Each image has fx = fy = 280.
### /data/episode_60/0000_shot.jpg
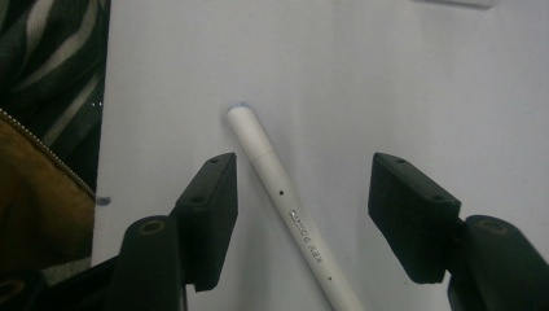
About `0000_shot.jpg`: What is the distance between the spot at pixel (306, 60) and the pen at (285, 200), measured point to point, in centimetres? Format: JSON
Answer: {"value_cm": 7.6}
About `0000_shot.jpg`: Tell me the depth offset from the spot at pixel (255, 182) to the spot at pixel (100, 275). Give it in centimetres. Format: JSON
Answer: {"value_cm": -8.2}
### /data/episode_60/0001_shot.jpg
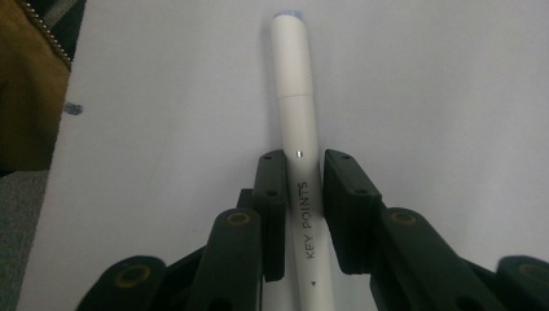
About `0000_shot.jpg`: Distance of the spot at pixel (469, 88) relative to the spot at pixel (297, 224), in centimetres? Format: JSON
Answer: {"value_cm": 13.2}
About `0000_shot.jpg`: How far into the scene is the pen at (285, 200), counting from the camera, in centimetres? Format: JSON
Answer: {"value_cm": 13.4}
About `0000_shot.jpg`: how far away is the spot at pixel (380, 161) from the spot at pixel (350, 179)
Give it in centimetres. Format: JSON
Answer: {"value_cm": 5.8}
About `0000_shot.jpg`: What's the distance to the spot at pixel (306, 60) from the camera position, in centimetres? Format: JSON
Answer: {"value_cm": 15.2}
